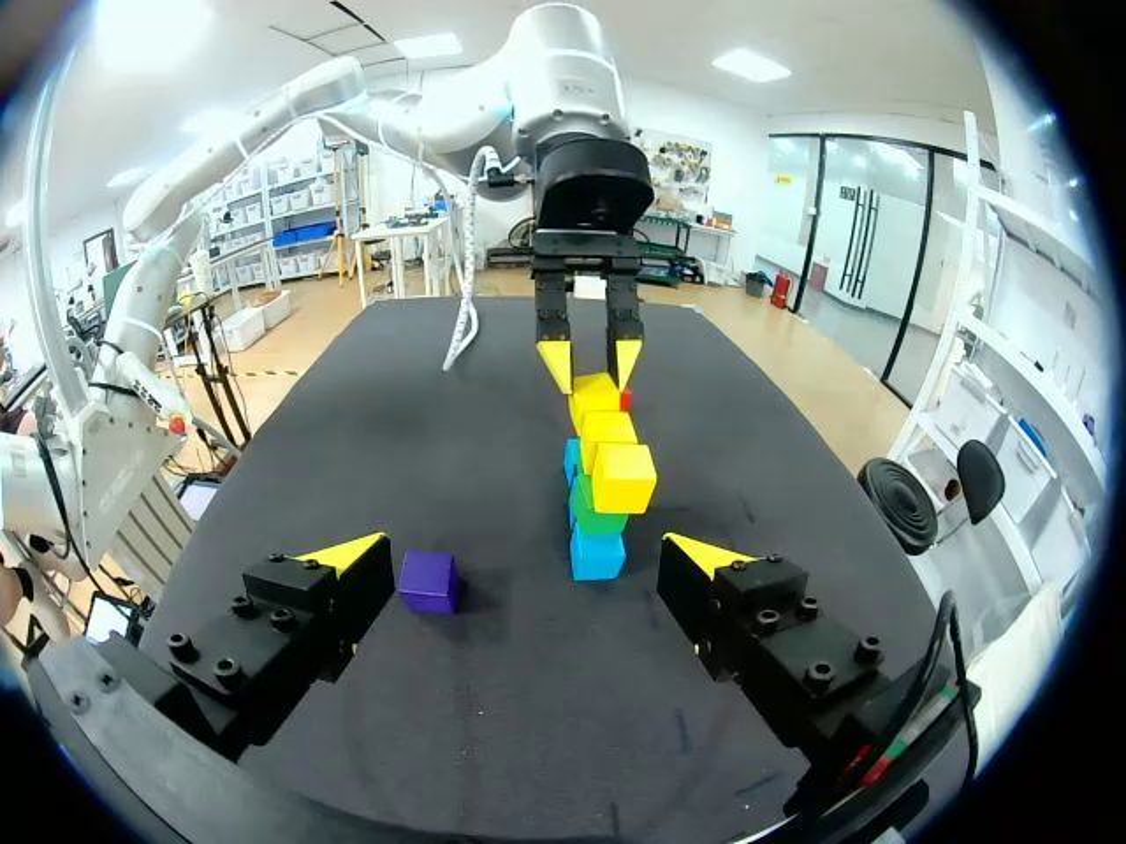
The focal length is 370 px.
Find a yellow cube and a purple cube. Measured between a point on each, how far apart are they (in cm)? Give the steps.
Yellow cube: at (623, 475), depth ~ 19.3 cm
Purple cube: at (428, 584), depth ~ 19.1 cm
Difference across the image ~ 12.7 cm
Depth difference = 19.3 - 19.1 = 0.2 cm
Distance = sqrt(difference across the image**2 + depth difference**2) = sqrt(12.7**2 + 0.2**2) = 12.7 cm
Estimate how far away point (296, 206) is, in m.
3.279
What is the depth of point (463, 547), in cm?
24.9
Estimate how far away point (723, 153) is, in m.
3.421
